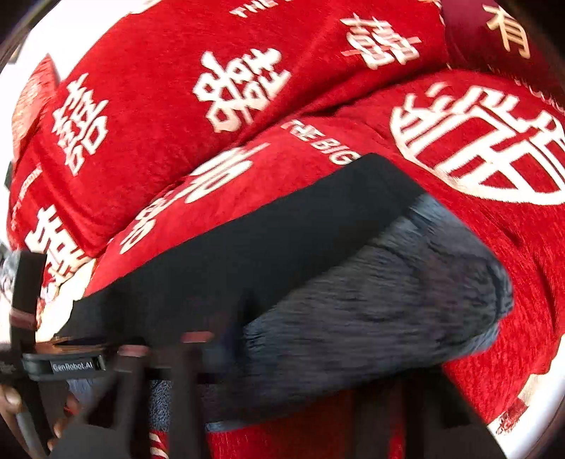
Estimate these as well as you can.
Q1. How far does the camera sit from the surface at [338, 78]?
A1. 31.1 cm

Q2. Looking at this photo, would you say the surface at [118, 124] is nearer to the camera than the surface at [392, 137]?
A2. No

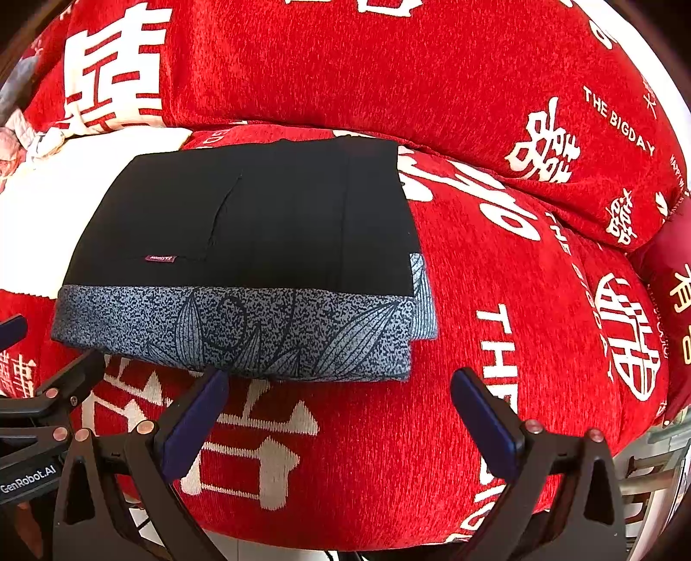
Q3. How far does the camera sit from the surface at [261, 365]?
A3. 12.0 cm

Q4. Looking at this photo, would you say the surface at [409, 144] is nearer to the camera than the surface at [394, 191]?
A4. No

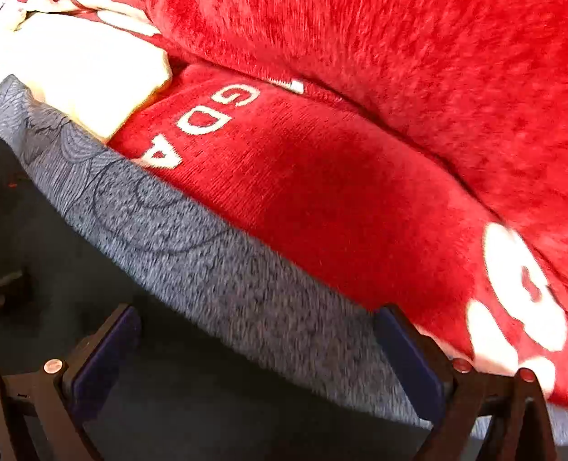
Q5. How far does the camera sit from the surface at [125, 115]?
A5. 15.9 cm

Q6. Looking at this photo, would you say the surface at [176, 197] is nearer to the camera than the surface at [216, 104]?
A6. Yes

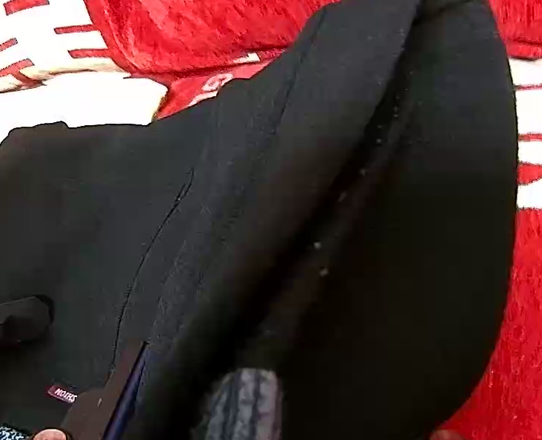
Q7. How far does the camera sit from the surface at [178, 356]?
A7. 7.4 cm

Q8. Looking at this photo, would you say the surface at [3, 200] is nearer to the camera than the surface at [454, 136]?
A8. No

